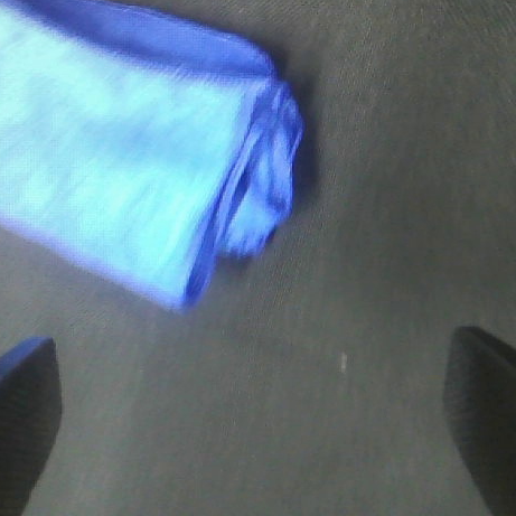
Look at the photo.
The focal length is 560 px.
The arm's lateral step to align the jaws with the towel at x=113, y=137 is 5.5 centimeters left.
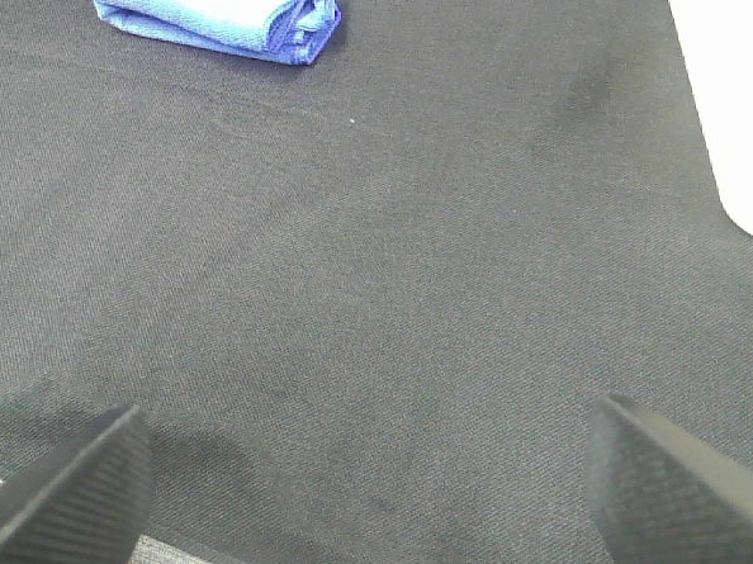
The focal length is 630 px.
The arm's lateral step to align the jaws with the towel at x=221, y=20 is 9.3 centimeters left.
